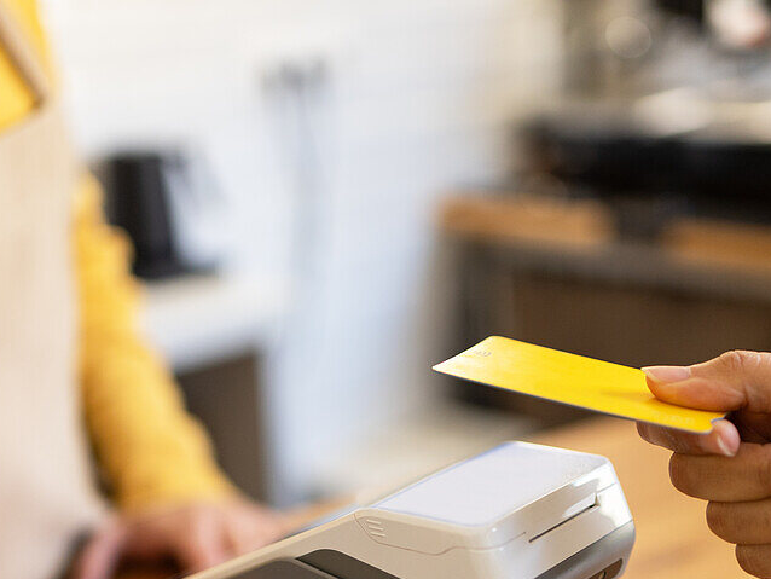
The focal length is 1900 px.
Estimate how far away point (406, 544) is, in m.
0.576
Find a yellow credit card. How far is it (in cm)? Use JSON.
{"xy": [572, 382], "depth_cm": 56.9}
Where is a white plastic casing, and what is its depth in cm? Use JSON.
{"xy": [448, 530], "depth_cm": 56.1}
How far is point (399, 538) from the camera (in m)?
0.577
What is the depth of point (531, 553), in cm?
56.8
